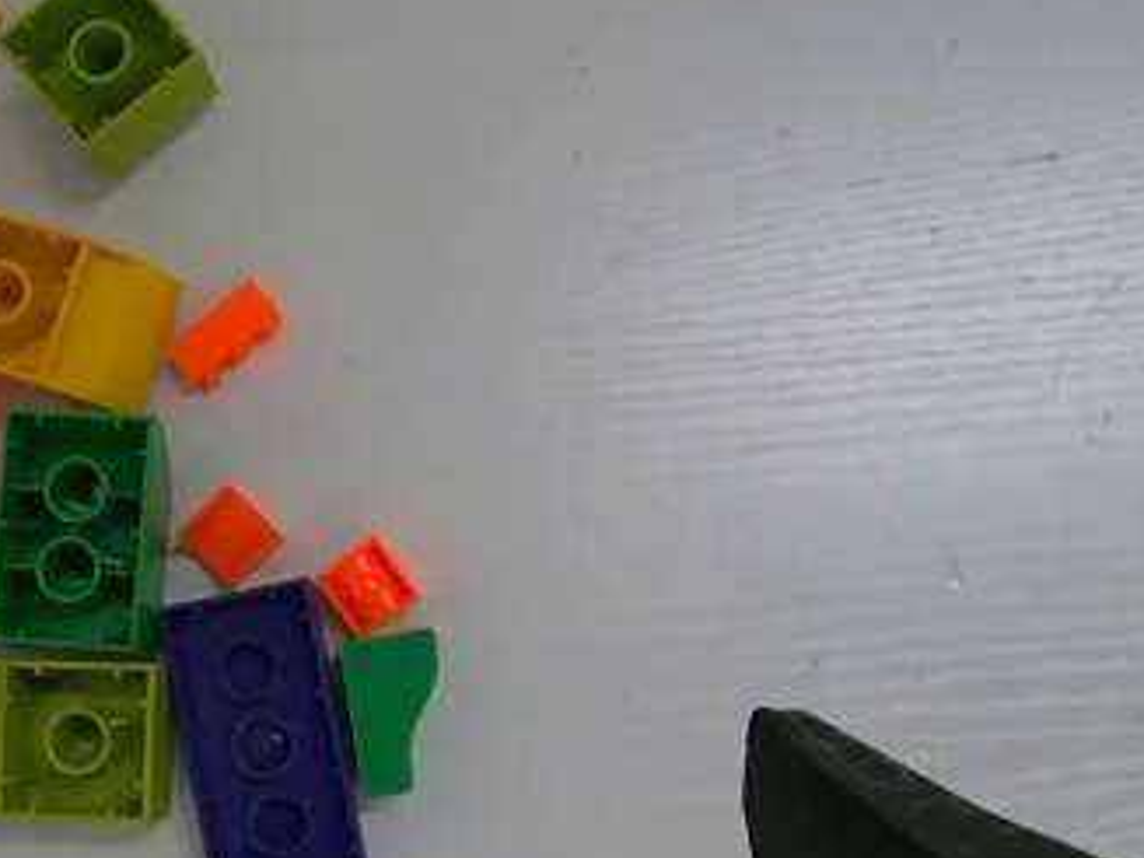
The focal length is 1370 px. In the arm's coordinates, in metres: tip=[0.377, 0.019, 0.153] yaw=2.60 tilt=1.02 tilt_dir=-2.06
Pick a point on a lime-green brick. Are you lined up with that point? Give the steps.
Lime-green brick: pixel (103, 54)
Where the gripper would land if lowered straight down: (410, 748)
Gap right in the image ~ -0.063 m
Gap up in the image ~ 0.148 m
Image right, in the arm's axes = (cos(yaw), sin(yaw)) = (cos(2.60), sin(2.60)) = (-0.857, 0.516)
Image up, in the arm's axes = (-sin(yaw), cos(yaw)) = (-0.516, -0.857)
Move = gap right * image right + gap up * image up = -0.063 * (-0.857, 0.516) + 0.148 * (-0.516, -0.857) = (-0.022, -0.159) m
Target = tip + move = (0.377, 0.019) + (-0.022, -0.159) = (0.355, -0.140) m
Distance to move = sqrt((-0.022)**2 + (-0.159)**2) = 0.161 m
Lined up (within 0.02 m)? 0.161 >= 0.02, so no
